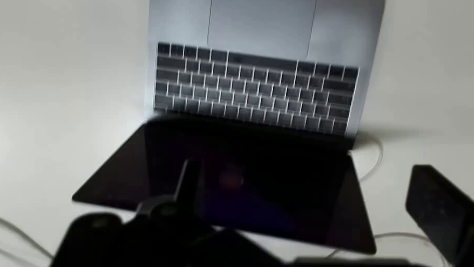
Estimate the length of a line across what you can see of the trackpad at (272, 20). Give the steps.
Real span: about 13.4 cm
Endpoints: (210, 11), (311, 26)
Span in the image = sqrt((311 - 210)^2 + (26 - 11)^2) = 102 px
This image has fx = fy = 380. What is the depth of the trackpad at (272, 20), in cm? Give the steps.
Distance from the camera = focal length * real span / span in the image = 380 * 13.4 / 102 = 49.9 cm
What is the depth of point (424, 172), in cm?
14.8
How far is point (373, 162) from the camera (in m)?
0.55
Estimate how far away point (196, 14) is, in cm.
51.2
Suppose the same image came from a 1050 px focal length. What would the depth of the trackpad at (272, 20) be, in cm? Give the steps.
Distance from the camera = focal length * real span / span in the image = 1050 * 13.4 / 102 = 137.9 cm
